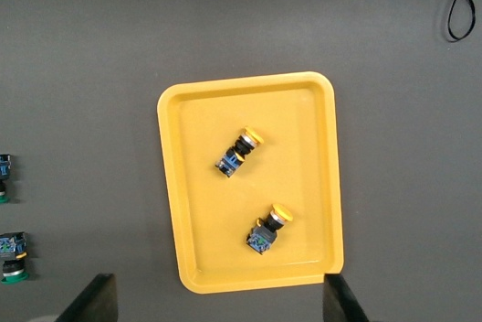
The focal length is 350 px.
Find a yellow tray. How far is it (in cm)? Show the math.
Location: (291, 171)
Edge pixels: (243, 78), (263, 287)
Apparent span = √((263 - 243)² + (287 - 78)²) = 210 px
Real span ≈ 33.0 cm
Depth = focal length × real span / apparent span = 350 × 33.0 / 210 = 55.0 cm
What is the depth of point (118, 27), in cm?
54.4
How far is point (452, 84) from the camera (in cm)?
55.0
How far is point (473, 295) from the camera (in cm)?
59.8
